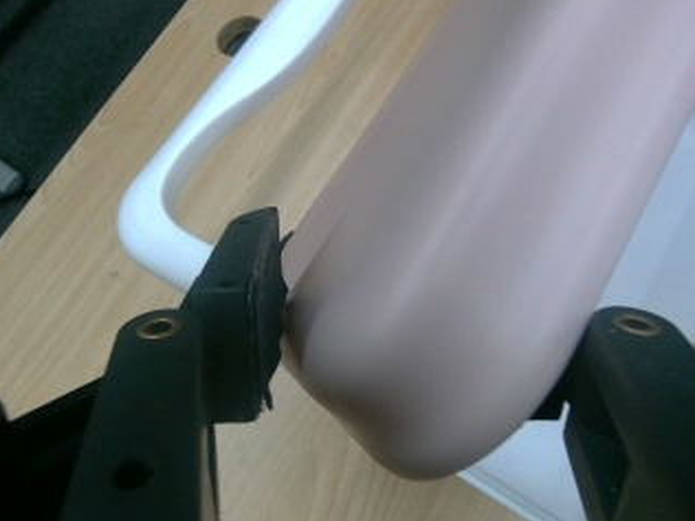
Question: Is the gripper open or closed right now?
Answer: The gripper is open, with its two jaws spread wide apart.

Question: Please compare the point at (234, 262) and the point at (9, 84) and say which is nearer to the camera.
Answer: The point at (234, 262), it seems.

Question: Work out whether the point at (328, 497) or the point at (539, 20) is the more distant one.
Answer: The point at (328, 497) lies farther out.

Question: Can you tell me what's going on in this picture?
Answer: Two black gripper jaws are on either side of a smooth, pale pinkish object with a rounded end, with a curved white handle-like piece beside it, above a light wooden surface.

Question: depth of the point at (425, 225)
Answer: It's 3.3 inches away.

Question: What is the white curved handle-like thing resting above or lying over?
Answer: A light wooden surface

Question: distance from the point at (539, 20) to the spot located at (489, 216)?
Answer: Just about 1.5 inches.

